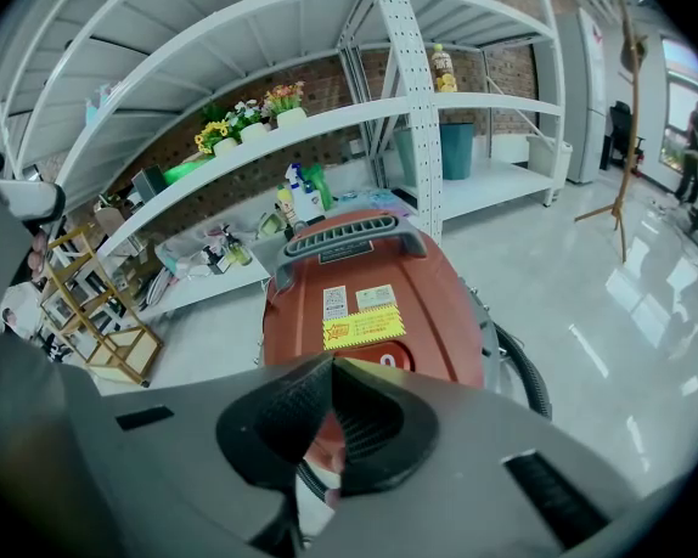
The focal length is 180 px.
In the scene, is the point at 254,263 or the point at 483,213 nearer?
the point at 254,263

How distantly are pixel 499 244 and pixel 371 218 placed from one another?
874mm

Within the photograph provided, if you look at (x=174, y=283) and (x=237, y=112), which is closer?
(x=237, y=112)

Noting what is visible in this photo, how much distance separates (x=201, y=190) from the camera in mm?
941

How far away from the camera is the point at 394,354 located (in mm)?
123

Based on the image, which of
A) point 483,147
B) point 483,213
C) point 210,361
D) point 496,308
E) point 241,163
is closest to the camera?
point 241,163

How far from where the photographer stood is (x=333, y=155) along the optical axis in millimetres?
1001

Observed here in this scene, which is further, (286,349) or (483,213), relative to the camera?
(483,213)

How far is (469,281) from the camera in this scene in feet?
2.086

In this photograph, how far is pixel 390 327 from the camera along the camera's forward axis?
0.444 ft

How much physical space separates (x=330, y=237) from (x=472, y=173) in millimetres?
1202

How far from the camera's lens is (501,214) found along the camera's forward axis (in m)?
0.856

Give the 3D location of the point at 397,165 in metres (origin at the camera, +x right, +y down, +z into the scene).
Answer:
(0.321, -0.725, 1.055)

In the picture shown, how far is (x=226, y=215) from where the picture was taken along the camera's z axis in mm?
1068

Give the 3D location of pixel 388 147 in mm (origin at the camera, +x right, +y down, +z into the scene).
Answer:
(260, -814, 985)

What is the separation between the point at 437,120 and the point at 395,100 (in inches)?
6.20

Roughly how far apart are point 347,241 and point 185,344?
1.112 m

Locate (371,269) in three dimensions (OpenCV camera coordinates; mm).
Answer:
(21, -9, 174)

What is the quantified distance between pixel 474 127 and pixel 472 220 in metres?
0.898

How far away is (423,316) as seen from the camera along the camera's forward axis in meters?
0.134

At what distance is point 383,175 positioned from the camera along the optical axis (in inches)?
41.72

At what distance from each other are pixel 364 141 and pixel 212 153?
0.821 m

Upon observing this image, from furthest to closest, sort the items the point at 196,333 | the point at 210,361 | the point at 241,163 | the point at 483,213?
the point at 483,213
the point at 196,333
the point at 210,361
the point at 241,163
